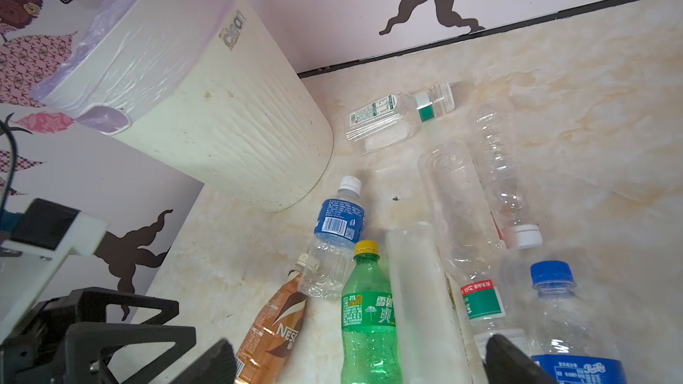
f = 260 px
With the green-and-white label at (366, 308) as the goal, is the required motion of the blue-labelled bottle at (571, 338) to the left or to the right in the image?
left
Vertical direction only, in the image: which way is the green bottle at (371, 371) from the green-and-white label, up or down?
down
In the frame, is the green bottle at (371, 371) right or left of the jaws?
right
